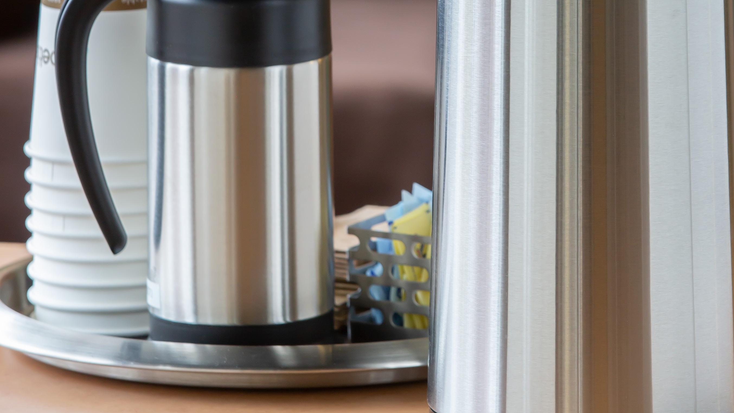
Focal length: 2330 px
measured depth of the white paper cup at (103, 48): 121.1 centimetres
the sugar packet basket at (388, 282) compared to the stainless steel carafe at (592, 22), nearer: the stainless steel carafe
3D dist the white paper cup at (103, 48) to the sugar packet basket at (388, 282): 19.2 centimetres
